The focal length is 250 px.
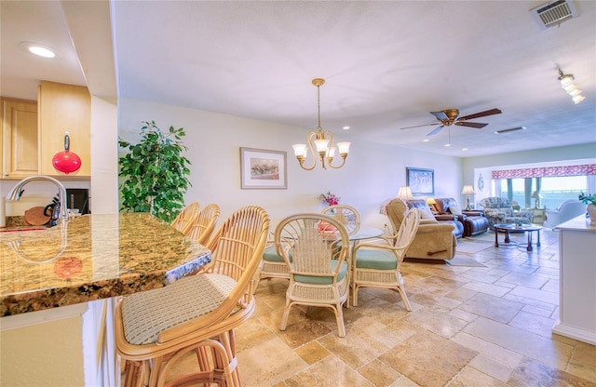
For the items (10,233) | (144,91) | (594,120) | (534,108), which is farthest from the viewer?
(594,120)

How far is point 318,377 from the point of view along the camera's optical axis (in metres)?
1.52

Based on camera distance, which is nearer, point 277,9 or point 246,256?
point 246,256

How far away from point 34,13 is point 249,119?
99.3 inches

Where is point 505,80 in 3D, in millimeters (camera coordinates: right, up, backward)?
(2238, 1222, -2676)

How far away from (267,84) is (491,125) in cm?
416

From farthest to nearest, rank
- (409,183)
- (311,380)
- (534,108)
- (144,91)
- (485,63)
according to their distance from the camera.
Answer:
(409,183), (534,108), (144,91), (485,63), (311,380)

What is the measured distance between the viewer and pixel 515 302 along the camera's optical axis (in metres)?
2.44

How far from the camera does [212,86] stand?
2740 mm

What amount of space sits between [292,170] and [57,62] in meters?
3.08

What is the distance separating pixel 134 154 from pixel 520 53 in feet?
12.4

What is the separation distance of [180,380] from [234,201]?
2.83 metres

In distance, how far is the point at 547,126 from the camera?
4492 millimetres

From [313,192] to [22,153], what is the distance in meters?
3.78

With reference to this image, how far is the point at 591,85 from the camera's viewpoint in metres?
2.82

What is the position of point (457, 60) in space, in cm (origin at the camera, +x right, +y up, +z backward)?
(146, 122, -227)

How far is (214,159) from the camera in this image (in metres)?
3.54

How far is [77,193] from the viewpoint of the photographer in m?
2.73

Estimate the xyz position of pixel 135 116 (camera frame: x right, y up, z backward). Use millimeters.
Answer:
(-1992, 942, -3037)

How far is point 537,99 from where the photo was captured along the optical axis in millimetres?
3199

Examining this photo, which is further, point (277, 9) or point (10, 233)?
point (277, 9)

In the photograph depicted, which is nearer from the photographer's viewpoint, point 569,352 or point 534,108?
point 569,352

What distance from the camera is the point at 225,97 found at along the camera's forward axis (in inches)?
119
